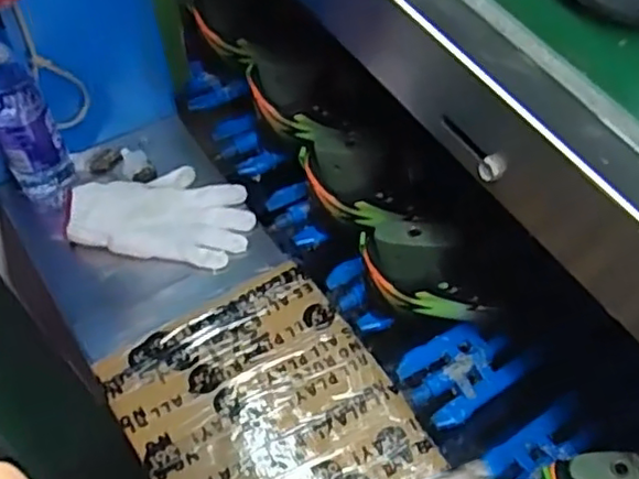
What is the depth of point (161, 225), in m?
0.758
